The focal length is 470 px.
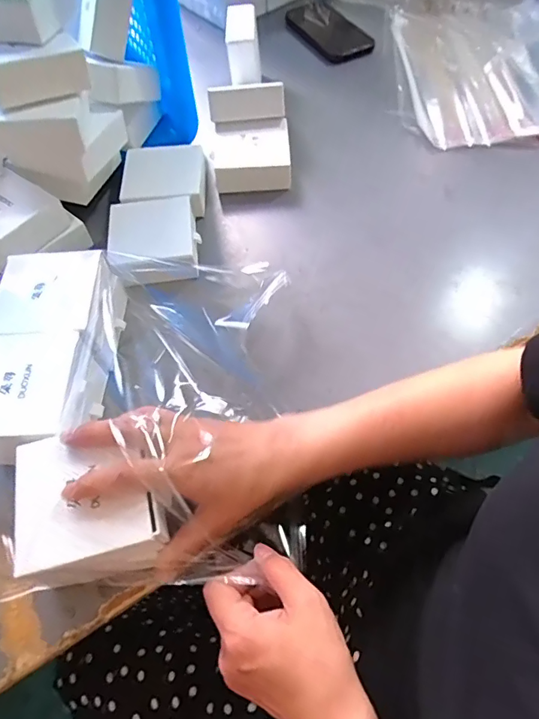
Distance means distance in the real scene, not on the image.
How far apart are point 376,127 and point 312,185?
135mm

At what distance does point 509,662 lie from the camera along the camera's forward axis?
7.48 inches

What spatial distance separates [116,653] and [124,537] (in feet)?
0.816

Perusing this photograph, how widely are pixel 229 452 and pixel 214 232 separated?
31.1 centimetres

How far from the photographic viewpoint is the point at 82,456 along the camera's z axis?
334 mm

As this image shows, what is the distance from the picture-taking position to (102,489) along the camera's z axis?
0.314 meters

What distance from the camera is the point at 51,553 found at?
0.304m

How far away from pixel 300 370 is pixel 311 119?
39.8 cm

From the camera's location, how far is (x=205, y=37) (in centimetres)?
79.8

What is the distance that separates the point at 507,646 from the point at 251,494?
175mm

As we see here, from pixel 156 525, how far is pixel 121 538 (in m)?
0.024

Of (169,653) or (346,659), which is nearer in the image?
(346,659)

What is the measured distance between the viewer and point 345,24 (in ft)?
2.747

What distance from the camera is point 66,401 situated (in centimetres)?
36.3

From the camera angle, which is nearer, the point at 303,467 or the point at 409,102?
the point at 303,467

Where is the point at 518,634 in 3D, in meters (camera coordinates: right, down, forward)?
(0.102, 0.113, 0.192)

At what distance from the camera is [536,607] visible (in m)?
0.188

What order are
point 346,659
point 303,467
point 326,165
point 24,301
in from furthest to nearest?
point 326,165 → point 24,301 → point 303,467 → point 346,659

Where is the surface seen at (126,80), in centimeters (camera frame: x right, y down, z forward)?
(-15.6, -30.5, 51.1)

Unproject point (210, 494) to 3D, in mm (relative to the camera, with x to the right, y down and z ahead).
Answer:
(-41, 94, 326)

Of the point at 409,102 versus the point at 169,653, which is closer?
the point at 169,653

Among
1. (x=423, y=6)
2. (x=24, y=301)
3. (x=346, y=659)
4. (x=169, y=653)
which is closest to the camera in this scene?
(x=346, y=659)

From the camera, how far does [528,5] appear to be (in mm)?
742
